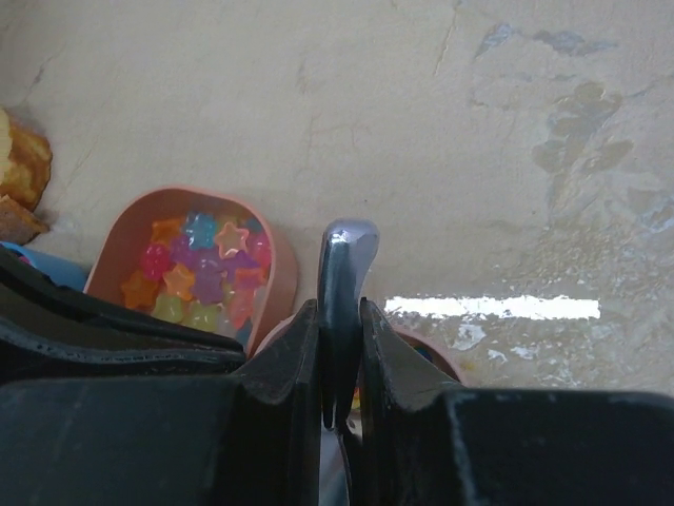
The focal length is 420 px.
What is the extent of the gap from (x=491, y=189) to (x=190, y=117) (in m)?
0.203

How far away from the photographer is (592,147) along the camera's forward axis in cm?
21.8

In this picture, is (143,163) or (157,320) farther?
(143,163)

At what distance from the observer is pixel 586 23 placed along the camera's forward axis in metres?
0.235

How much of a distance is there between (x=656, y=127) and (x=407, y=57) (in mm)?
142

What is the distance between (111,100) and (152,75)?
3.6 centimetres

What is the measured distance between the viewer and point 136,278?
24.3cm

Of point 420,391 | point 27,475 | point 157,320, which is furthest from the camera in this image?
point 157,320

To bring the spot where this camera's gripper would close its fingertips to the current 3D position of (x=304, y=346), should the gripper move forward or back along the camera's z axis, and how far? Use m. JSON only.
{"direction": "back", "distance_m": 0.050}

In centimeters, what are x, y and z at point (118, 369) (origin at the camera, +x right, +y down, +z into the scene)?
(-7.2, 3.5, 12.9)

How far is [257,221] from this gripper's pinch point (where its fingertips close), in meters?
0.096

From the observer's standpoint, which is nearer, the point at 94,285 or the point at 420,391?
the point at 420,391

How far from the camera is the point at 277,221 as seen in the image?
0.249 metres

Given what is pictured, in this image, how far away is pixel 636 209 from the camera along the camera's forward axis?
20.7 centimetres

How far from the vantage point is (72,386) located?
3.4 cm

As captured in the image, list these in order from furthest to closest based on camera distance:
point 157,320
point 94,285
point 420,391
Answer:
point 94,285 → point 157,320 → point 420,391

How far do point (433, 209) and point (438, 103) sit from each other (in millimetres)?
66

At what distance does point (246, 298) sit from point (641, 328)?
0.640 feet

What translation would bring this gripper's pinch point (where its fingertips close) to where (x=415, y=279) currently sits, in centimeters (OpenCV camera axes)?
(3.9, -0.7, 7.4)

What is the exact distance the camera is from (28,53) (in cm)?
33.2

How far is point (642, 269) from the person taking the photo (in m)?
0.200

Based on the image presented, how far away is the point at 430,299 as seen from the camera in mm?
219

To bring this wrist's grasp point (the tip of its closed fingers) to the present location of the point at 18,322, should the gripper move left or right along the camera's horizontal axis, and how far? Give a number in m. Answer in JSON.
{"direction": "left", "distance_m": 0.080}

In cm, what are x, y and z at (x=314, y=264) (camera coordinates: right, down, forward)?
(-1.8, 0.3, 23.7)

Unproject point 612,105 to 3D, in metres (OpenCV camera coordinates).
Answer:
(0.144, -0.083, 0.221)

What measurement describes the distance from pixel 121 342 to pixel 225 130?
0.587ft
